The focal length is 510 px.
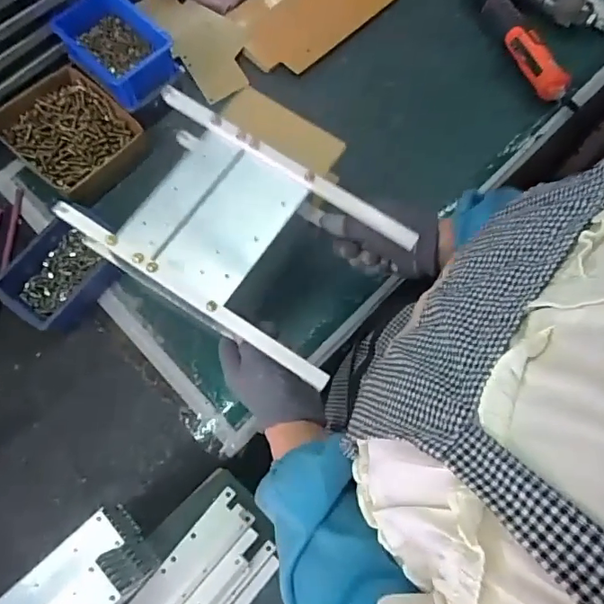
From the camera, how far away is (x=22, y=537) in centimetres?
56.2

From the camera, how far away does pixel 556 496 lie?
0.194 meters

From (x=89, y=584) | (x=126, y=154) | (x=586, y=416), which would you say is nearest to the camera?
(x=586, y=416)

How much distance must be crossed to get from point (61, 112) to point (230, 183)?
36.0 centimetres

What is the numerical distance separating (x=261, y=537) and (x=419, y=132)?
1.940ft

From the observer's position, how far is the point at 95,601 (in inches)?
16.80

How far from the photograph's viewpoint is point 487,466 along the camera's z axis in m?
0.224

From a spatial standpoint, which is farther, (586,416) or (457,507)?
(457,507)

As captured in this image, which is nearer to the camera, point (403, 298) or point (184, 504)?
point (184, 504)

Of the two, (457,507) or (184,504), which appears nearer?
(457,507)

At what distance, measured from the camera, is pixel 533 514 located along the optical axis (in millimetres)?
196

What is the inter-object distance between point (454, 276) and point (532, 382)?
0.130 meters

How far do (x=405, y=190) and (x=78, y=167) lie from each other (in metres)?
0.479

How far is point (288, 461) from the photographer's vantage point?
1.335ft

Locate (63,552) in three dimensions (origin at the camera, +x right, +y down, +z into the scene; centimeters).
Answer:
(-23.4, 24.5, 49.6)

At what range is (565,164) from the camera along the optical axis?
1152 millimetres

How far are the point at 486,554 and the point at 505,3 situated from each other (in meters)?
0.810

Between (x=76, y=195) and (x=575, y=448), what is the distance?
2.042 feet

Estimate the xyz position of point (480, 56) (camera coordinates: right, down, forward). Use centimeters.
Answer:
(26.5, -36.5, 75.5)

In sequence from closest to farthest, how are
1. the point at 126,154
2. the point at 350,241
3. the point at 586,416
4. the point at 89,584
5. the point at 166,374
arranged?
the point at 586,416, the point at 89,584, the point at 350,241, the point at 166,374, the point at 126,154

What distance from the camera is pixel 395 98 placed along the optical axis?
75.5cm

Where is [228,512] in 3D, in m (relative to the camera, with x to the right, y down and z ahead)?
(-0.079, 0.229, 0.549)

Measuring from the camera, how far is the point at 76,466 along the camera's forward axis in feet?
1.902
